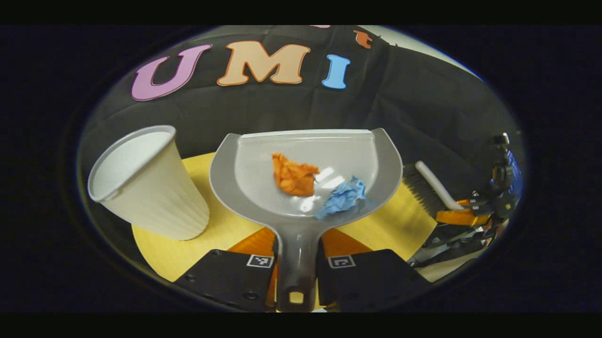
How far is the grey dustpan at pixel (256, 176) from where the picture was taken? 174 mm
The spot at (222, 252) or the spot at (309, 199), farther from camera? the spot at (309, 199)
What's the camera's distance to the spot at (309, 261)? 88 mm
